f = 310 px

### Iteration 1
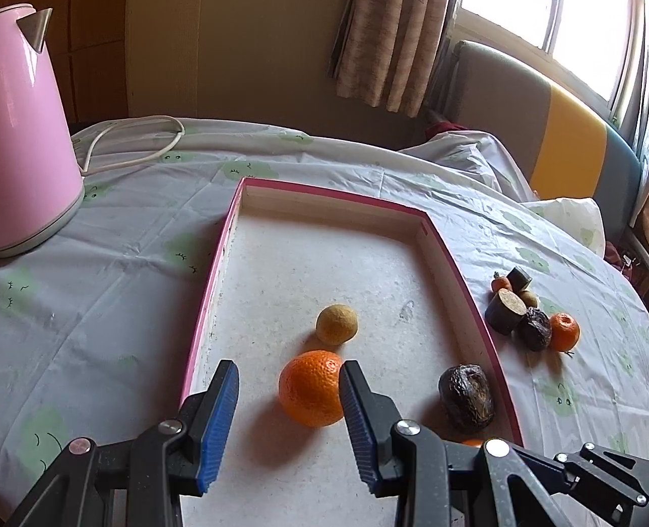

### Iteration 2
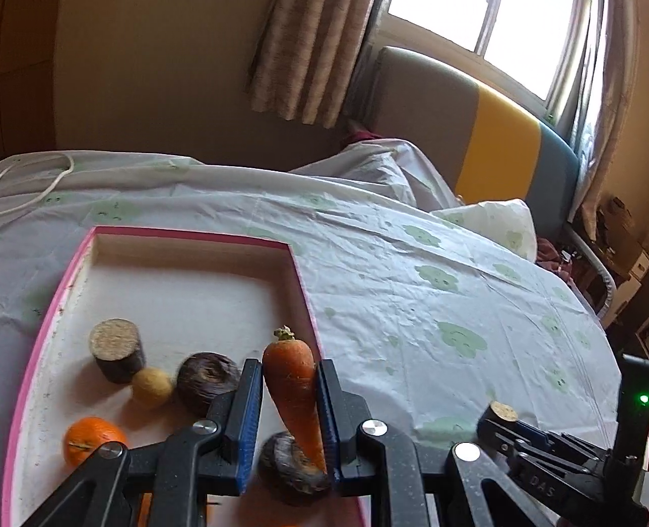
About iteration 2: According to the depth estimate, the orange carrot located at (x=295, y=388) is 4.3 inches from the camera.
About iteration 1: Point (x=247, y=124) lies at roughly 17.3 inches from the camera.
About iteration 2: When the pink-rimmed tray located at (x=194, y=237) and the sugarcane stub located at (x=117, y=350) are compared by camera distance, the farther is the pink-rimmed tray.
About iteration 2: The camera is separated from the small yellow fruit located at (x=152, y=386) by 5.7 inches.
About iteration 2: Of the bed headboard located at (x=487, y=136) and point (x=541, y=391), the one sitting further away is the bed headboard located at (x=487, y=136).
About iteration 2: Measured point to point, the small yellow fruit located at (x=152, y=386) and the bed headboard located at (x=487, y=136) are 49.8 inches apart.
